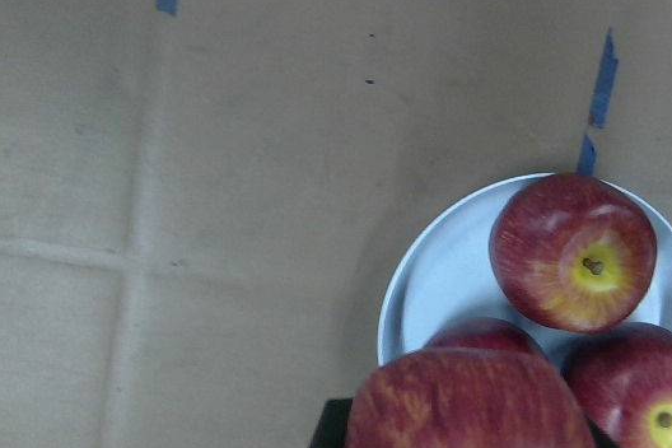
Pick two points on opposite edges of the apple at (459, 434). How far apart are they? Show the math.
True span ~ 5.1 cm
Edge pixels: (346, 434), (589, 434)
Apparent span = 589 - 346 = 243 px
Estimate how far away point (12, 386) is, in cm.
32.2
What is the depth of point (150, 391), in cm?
33.0
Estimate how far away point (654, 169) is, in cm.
33.6
